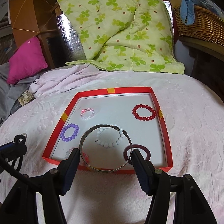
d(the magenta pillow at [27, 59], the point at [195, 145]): 103 centimetres
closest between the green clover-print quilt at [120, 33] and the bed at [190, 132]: the bed
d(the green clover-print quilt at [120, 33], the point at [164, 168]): 87 centimetres
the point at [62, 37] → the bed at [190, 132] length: 117 centimetres
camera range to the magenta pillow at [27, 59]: 56 centimetres
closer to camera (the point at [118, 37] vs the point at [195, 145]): the point at [195, 145]
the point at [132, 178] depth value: 17 centimetres
